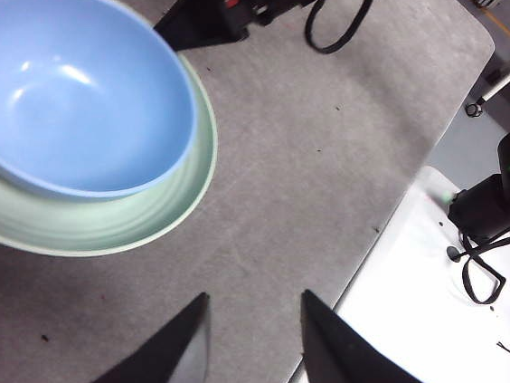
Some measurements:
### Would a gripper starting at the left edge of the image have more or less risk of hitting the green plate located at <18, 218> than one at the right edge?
More.

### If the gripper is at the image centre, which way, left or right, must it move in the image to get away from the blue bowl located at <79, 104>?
Right.

